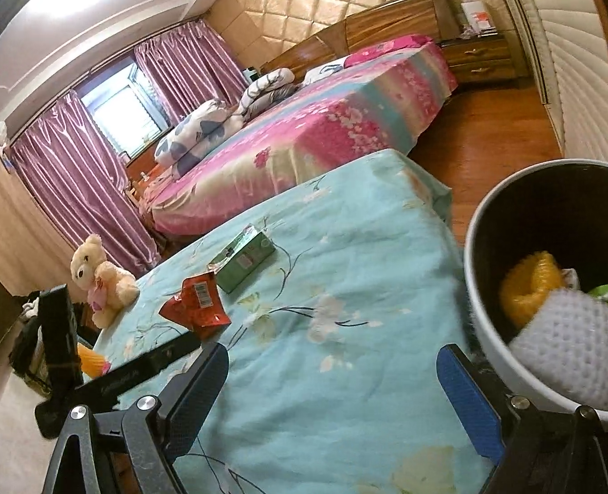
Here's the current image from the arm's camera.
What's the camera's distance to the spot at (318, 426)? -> Around 0.135 m.
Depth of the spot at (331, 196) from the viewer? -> Around 0.316 m.
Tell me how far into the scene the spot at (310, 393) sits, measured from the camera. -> Around 0.155 m.
